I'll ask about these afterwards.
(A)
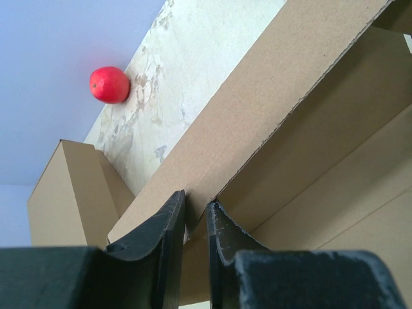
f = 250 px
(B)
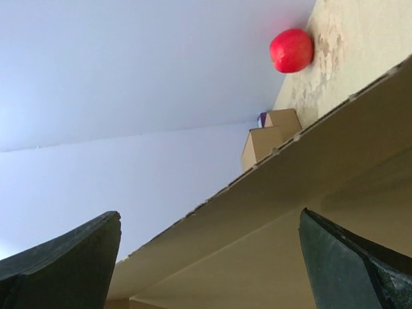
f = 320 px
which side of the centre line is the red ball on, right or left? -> right
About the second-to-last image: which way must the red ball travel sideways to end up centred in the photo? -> right
